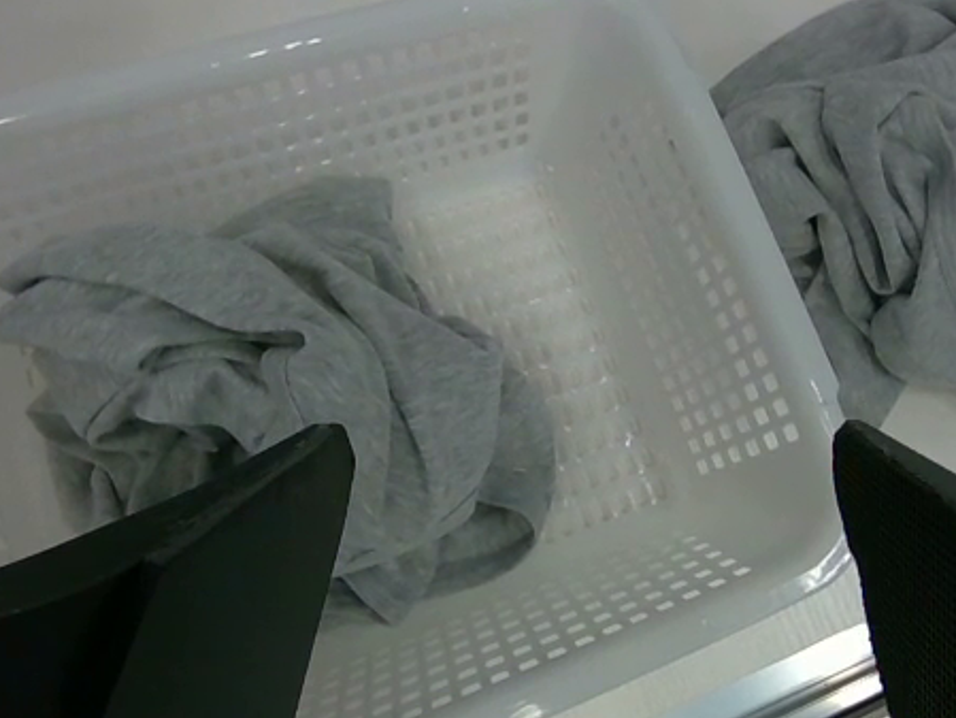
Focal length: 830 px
Prompt: Would cropping away the right half of this picture keep the grey garment @ (916,218) in view?
a. yes b. no
Response: b

Prompt: Should a rope on the grey garment @ (916,218) be pulled leftwards to centre it in the frame?
a. no b. yes
Response: b

